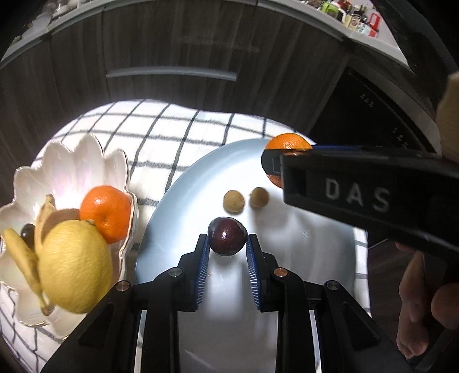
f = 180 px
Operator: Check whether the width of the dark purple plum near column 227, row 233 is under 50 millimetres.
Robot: yes
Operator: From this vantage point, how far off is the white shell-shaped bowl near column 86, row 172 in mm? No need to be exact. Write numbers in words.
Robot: one hundred fifty-five millimetres
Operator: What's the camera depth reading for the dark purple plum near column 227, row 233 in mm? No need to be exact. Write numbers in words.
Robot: one hundred eleven millimetres
